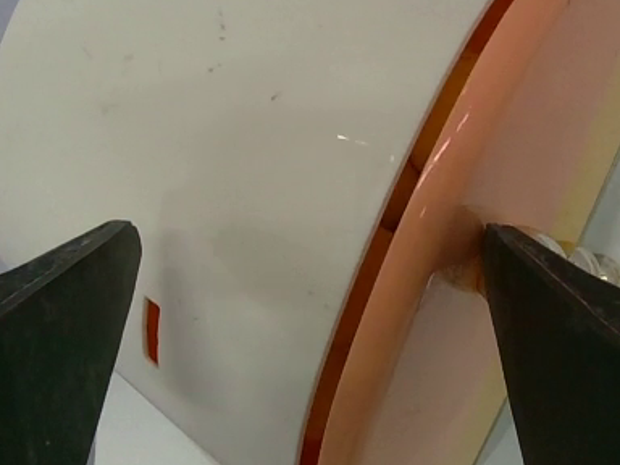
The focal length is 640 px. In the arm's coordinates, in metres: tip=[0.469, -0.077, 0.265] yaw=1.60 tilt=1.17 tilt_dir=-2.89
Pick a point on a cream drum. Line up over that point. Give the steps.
Cream drum: at (196, 96)
Spot straight below the gripper: (307, 237)
Gap right in the image ≈ -0.032 m
Gap up in the image ≈ 0.039 m
Image right, in the arm's axes = (cos(yaw), sin(yaw)) = (cos(1.60), sin(1.60)) = (-0.029, 1.000)
Image up, in the arm's axes = (-sin(yaw), cos(yaw)) = (-1.000, -0.029)
Move = gap right × image right + gap up × image up = -0.032 × (-0.029, 1.000) + 0.039 × (-1.000, -0.029) = (-0.038, -0.033) m
Goal = tip + move = (0.469, -0.077) + (-0.038, -0.033) = (0.431, -0.110) m
Distance to move = √((-0.038)² + (-0.033)²) = 0.050 m
Already lined up (within 0.02 m)? 0.050 ≥ 0.02, so no
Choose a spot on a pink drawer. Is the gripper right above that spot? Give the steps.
Pink drawer: at (502, 176)
Spot straight below the gripper: (307, 237)
Gap right in the image ≈ 0.041 m
Gap up in the image ≈ 0.015 m
Image right, in the arm's axes = (cos(yaw), sin(yaw)) = (cos(1.60), sin(1.60)) = (-0.029, 1.000)
Image up, in the arm's axes = (-sin(yaw), cos(yaw)) = (-1.000, -0.029)
Move = gap right × image right + gap up × image up = 0.041 × (-0.029, 1.000) + 0.015 × (-1.000, -0.029) = (-0.016, 0.041) m
Goal = tip + move = (0.469, -0.077) + (-0.016, 0.041) = (0.453, -0.036) m
Distance to move = √((-0.016)² + 0.041²) = 0.044 m
Lined up (within 0.02 m)? 0.044 ≥ 0.02, so no
